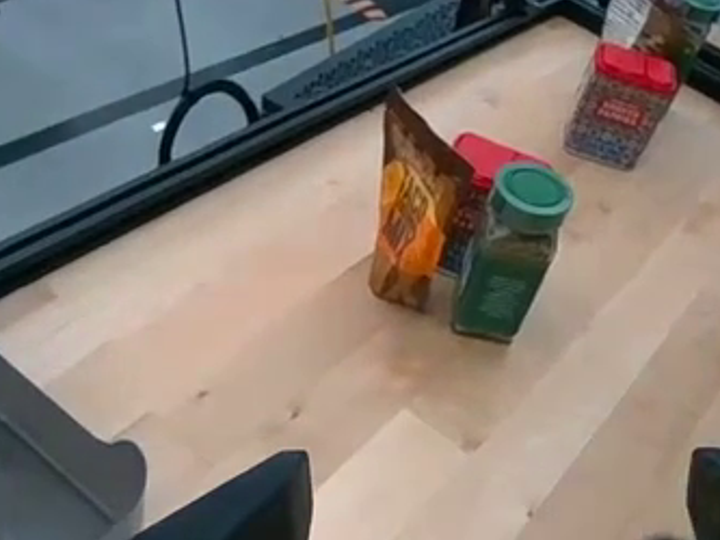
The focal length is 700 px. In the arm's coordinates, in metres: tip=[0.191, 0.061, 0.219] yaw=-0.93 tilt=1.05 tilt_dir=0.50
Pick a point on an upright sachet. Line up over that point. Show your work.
Upright sachet: pixel (416, 204)
Going straight down, the gripper lands: below the image
Offset right in the image: about 0.020 m
Offset up in the image: about 0.268 m
Image right, in the arm's axes = (cos(yaw), sin(yaw)) = (cos(-0.93), sin(-0.93)) = (0.598, -0.802)
Image up, in the arm's axes = (-sin(yaw), cos(yaw)) = (0.802, 0.598)
Move = offset right * image right + offset up * image up = 0.020 * (0.598, -0.802) + 0.268 * (0.802, 0.598) = (0.227, 0.144) m
New position = tip + move = (0.191, 0.061) + (0.227, 0.144) = (0.418, 0.205) m
Length of the move = sqrt(0.227^2 + 0.144^2) = 0.269 m
Already lined up (within 0.02 m)? 0.269 >= 0.02, so no
